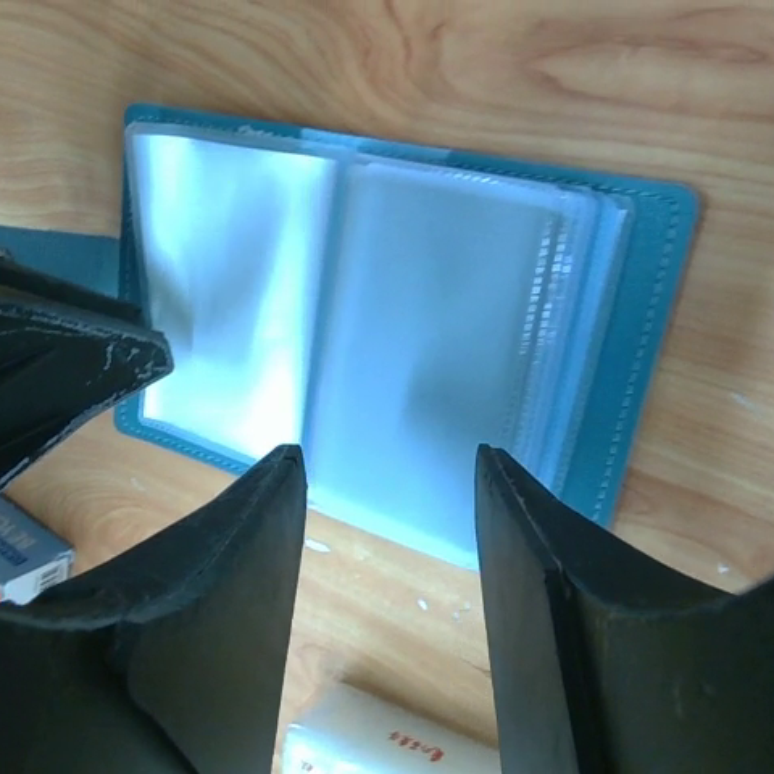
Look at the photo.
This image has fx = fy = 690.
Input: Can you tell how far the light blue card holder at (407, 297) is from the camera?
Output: The light blue card holder at (407, 297) sits about 169 millimetres away.
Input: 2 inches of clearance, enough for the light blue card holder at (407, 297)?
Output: No
